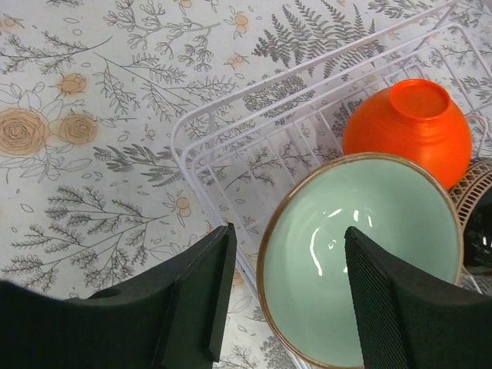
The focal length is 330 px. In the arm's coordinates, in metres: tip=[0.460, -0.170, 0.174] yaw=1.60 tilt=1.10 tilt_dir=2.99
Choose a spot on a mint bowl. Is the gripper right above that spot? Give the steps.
Mint bowl: pixel (403, 219)
Going straight down, the gripper lands at: (277, 231)
Gap right in the picture ≈ 0.081 m
Gap up in the picture ≈ 0.009 m
Picture right, in the arm's axes = (cos(yaw), sin(yaw)) = (cos(1.60), sin(1.60)) = (-0.029, 1.000)
Picture up, in the arm's axes = (-sin(yaw), cos(yaw)) = (-1.000, -0.029)
Move = gap right × picture right + gap up × picture up = 0.081 × (-0.029, 1.000) + 0.009 × (-1.000, -0.029) = (-0.011, 0.081) m
Target = tip + move = (0.460, -0.170) + (-0.011, 0.081) = (0.449, -0.089) m
Distance to move = √((-0.011)² + 0.081²) = 0.082 m
Lined up (within 0.02 m)? 0.082 ≥ 0.02, so no
